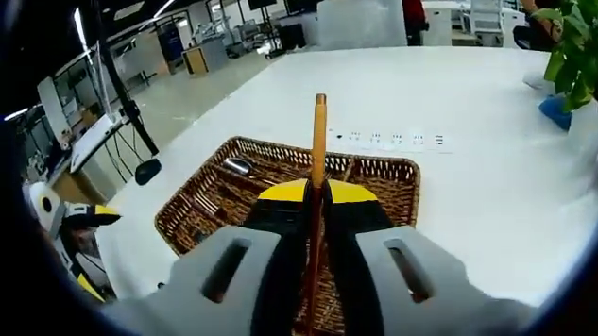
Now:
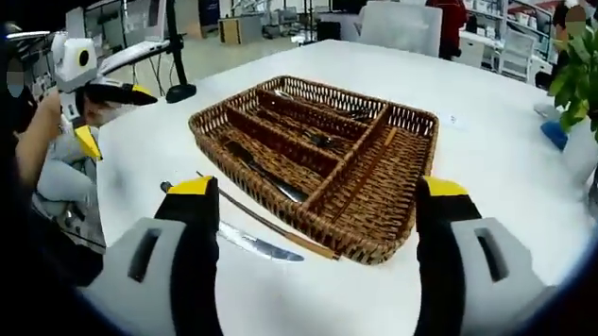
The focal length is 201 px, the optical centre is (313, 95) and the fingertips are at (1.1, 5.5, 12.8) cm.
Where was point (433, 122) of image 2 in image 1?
[412, 168]
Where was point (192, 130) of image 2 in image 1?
[161, 232]
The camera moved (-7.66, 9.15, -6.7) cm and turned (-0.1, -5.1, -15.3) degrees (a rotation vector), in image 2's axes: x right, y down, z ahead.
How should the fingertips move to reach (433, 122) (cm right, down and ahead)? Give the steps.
Match in image 1: (412, 168)
Lens distortion: too large to triangulate
Depth: about 29.1 cm
Right of the camera: about 20.1 cm
Down from the camera: about 4.5 cm
From the fingertips = (right, down, depth) - fingertips = (20.1, 4.5, 29.1) - (1.1, 5.5, 12.8) = (19.0, -1.0, 16.3) cm
Between the fingers? no
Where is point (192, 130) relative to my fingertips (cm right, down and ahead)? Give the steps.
Match in image 1: (161, 232)
Lens distortion: too large to triangulate
Depth: about 28.3 cm
Right of the camera: about -19.9 cm
Down from the camera: about 5.8 cm
From the fingertips = (right, down, depth) - fingertips = (-19.9, 5.8, 28.3) - (1.1, 5.5, 12.8) = (-21.0, 0.3, 15.5) cm
Between the fingers? no
